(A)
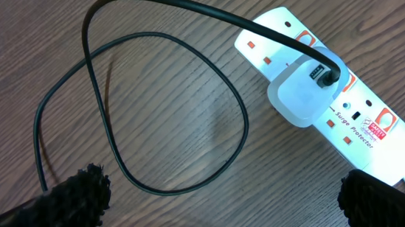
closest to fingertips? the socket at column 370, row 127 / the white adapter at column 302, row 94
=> Go with the white adapter.
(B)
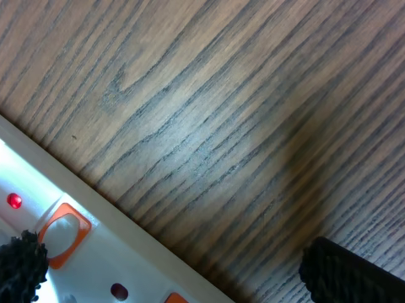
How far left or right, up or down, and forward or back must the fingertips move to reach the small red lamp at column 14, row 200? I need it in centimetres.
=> 6.6 centimetres to the left, 0.8 centimetres up and 1.7 centimetres forward from the fingertips.
